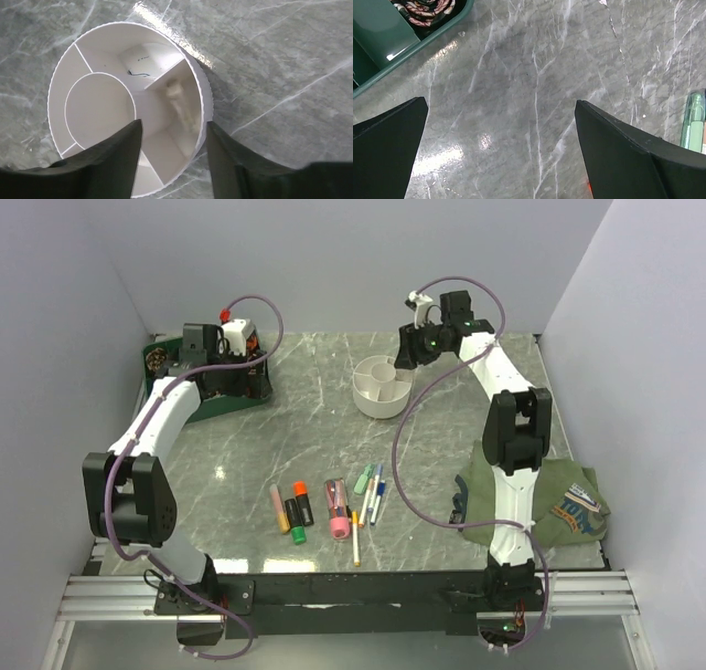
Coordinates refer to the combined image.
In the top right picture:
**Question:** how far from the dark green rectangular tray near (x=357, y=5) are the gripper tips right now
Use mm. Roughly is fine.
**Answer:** 215 mm

